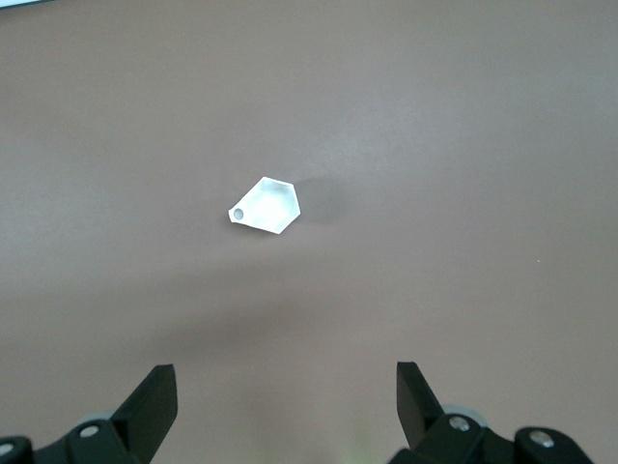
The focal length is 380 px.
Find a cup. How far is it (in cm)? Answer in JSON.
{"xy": [264, 206], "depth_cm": 58.1}
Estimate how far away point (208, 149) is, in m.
0.645
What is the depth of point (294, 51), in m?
0.627
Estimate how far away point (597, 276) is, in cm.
66.2
